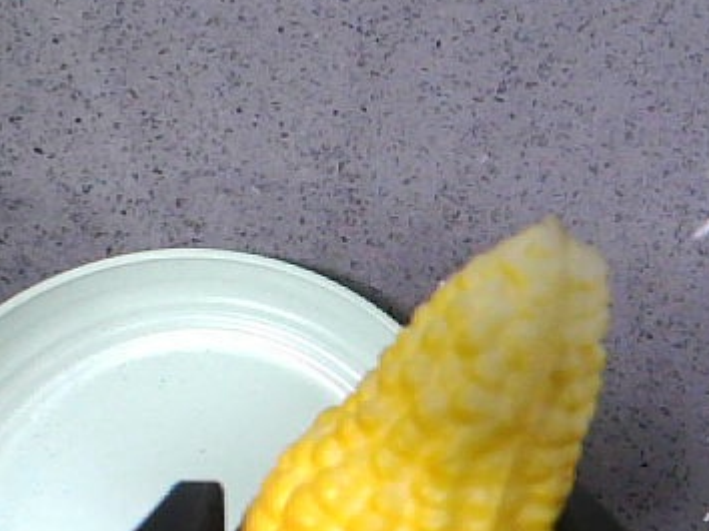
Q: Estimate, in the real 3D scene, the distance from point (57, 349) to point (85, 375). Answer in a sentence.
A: The distance separating point (57, 349) and point (85, 375) is roughly 0.012 m.
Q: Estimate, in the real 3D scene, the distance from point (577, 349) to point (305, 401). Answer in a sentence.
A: The distance separating point (577, 349) and point (305, 401) is roughly 0.237 m.
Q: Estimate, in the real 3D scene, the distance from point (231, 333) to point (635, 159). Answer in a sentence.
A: The distance separating point (231, 333) and point (635, 159) is roughly 0.169 m.
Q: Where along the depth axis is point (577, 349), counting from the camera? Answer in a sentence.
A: In this image, the depth of point (577, 349) is roughly 0.099 m.
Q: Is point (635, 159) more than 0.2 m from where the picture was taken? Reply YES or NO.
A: YES.
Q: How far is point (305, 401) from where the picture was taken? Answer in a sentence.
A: In this image, the depth of point (305, 401) is roughly 0.330 m.
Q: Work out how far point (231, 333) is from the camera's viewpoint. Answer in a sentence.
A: From the lens, point (231, 333) is about 0.331 m away.
